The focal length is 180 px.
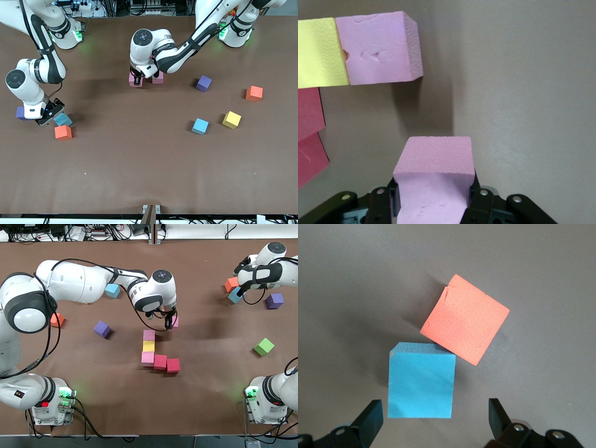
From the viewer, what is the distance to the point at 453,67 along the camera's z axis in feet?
0.72

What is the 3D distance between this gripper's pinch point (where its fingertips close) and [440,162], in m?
0.04

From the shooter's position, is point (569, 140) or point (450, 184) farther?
point (569, 140)

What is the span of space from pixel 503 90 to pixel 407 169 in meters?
0.15

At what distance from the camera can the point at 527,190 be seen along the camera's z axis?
0.26 meters

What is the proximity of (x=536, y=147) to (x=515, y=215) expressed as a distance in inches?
6.49

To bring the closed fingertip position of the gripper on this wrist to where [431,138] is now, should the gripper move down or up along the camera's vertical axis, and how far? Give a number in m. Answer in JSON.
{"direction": "up", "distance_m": 0.039}

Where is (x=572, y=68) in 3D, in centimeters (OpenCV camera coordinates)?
(14.5, -5.3, 20.8)

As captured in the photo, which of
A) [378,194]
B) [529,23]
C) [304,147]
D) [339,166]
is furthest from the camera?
[339,166]

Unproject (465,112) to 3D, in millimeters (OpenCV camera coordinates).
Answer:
(22, -2, 234)

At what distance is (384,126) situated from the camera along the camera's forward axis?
0.812ft

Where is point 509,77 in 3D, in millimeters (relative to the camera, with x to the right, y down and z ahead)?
(73, -43, 217)

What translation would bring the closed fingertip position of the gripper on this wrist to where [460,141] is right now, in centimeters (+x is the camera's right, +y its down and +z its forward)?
(2.2, -3.7, 0.2)

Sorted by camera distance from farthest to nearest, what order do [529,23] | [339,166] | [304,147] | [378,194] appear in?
[339,166]
[304,147]
[529,23]
[378,194]

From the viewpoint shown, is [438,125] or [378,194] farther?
[438,125]

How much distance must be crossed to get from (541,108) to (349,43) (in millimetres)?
222

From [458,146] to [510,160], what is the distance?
12.5 cm

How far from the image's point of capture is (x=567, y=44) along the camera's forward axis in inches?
7.92

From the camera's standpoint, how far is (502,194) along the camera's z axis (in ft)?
0.87

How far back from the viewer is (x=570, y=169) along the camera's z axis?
0.807 ft

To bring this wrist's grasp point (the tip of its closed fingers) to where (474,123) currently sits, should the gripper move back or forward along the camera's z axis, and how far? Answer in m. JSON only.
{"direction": "forward", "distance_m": 0.073}

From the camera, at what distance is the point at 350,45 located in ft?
0.54

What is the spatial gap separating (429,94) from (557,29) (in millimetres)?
163

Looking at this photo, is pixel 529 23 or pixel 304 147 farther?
pixel 304 147

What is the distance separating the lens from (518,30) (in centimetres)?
20.1

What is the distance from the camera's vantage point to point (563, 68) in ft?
0.69
